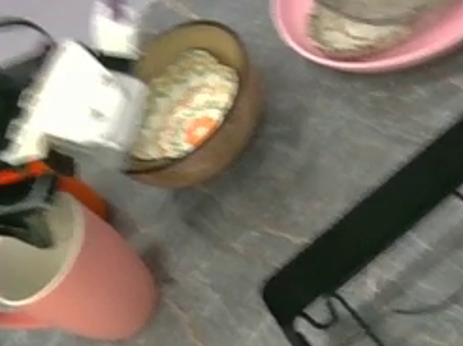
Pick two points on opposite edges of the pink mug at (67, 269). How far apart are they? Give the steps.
Actual span ≈ 8.6 cm
Edge pixels: (60, 329), (76, 200)
Apparent span = √((76 − 60)² + (329 − 200)²) = 130 px
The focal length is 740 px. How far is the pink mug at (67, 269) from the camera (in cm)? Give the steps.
Depth = focal length × actual span ÷ apparent span = 740 × 8.6 ÷ 130 = 49.0 cm
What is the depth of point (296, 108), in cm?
54.6
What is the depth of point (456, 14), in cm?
48.9
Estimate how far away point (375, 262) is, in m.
0.459
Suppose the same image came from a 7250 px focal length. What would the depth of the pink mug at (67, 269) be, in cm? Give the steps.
Depth = focal length × actual span ÷ apparent span = 7250 × 8.6 ÷ 130 = 479.6 cm
